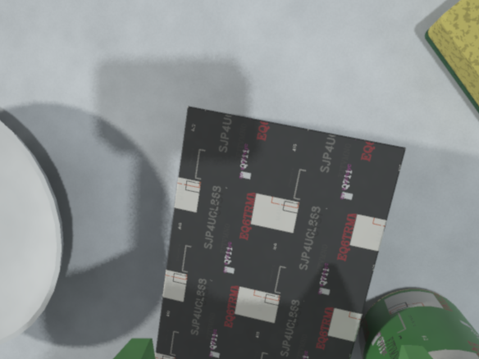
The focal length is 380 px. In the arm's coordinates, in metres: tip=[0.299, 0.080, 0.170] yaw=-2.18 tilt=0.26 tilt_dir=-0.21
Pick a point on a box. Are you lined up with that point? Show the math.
Box: at (272, 253)
Spot straight below the gripper: (294, 262)
Offset right in the picture ≈ -0.011 m
Offset up in the picture ≈ 0.003 m
Picture right, in the arm's axes = (cos(yaw), sin(yaw)) = (cos(-2.18), sin(-2.18)) = (-0.572, -0.820)
Picture up, in the arm's axes = (-sin(yaw), cos(yaw)) = (0.820, -0.572)
Move = offset right · picture right + offset up · picture up = -0.011 · (-0.572, -0.820) + 0.003 · (0.820, -0.572) = (0.009, 0.007) m
Target = tip + move = (0.299, 0.080) + (0.009, 0.007) = (0.308, 0.087) m
Length of the move = √(0.009² + 0.007²) = 0.011 m
Lined up (within 0.02 m)? 0.011 < 0.02, so yes
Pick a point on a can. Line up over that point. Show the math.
Can: at (453, 355)
Spot straight below the gripper: (294, 262)
Offset right in the picture ≈ 0.071 m
Offset up in the picture ≈ -0.026 m
Picture right, in the arm's axes = (cos(yaw), sin(yaw)) = (cos(-2.18), sin(-2.18)) = (-0.572, -0.820)
Picture up, in the arm's axes = (-sin(yaw), cos(yaw)) = (0.820, -0.572)
Move = offset right · picture right + offset up · picture up = 0.071 · (-0.572, -0.820) + (-0.026) · (0.820, -0.572) = (-0.062, -0.043) m
Target = tip + move = (0.299, 0.080) + (-0.062, -0.043) = (0.237, 0.037) m
Length of the move = √((-0.062)² + (-0.043)²) = 0.075 m
Already lined up (within 0.02 m)? 0.075 ≥ 0.02, so no
